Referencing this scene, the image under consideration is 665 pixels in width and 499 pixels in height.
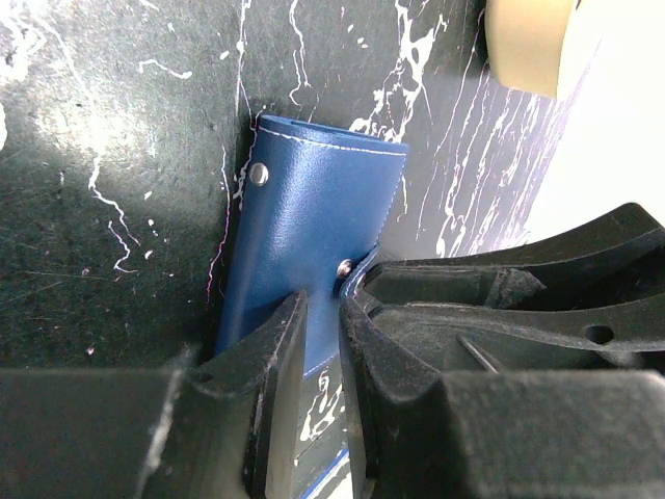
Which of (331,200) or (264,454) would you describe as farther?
(331,200)

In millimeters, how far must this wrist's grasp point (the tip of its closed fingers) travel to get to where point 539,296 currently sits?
101

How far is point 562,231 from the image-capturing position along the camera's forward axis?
654mm

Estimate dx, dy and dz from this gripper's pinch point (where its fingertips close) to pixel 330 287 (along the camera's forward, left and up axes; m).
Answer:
(0.010, -0.004, 0.005)

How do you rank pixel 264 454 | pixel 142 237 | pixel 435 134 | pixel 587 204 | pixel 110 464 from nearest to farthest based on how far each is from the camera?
1. pixel 110 464
2. pixel 264 454
3. pixel 142 237
4. pixel 435 134
5. pixel 587 204

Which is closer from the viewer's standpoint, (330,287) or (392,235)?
(330,287)

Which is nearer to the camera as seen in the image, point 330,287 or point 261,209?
point 261,209

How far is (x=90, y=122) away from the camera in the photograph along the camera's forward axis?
8.3cm

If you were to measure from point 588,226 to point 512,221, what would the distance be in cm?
39.4

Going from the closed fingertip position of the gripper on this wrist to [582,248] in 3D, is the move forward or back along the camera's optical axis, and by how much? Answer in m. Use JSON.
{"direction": "forward", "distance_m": 0.021}

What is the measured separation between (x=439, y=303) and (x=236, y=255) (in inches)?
3.82

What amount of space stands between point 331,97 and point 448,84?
0.323ft

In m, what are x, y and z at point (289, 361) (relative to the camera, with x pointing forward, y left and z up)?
(0.104, 0.009, -0.028)

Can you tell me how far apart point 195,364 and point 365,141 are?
9.6cm

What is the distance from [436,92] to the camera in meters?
0.204

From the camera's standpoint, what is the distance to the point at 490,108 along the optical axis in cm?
27.9

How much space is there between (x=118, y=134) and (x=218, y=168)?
1.20 inches

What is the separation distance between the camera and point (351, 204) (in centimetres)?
14.4

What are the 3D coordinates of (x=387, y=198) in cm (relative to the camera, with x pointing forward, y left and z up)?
(16.3, -2.5, 2.2)

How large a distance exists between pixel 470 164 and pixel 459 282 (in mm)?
149

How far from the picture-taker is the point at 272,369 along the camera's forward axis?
0.269 feet

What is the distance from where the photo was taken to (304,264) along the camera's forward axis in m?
0.139

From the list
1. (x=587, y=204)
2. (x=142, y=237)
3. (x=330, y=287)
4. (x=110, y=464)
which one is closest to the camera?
(x=110, y=464)

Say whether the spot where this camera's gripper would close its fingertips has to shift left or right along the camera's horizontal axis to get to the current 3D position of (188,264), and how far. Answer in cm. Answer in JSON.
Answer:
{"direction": "left", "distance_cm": 3.9}

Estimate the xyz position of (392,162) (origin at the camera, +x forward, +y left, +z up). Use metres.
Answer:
(0.154, -0.025, 0.034)

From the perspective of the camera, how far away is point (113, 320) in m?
0.108

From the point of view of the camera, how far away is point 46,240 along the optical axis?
0.086 m
